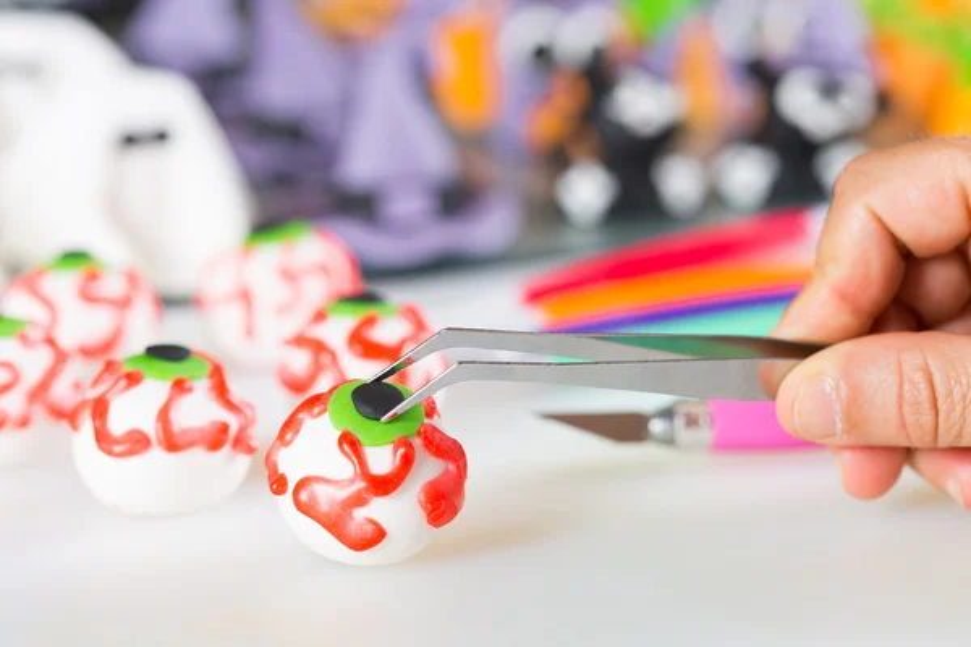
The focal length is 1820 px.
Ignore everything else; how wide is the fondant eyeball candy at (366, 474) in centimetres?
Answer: roughly 4 cm
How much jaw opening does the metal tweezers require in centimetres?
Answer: roughly 1 cm
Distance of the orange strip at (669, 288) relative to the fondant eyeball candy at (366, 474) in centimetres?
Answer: roughly 20 cm
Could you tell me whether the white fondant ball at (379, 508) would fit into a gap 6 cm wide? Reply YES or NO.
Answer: YES
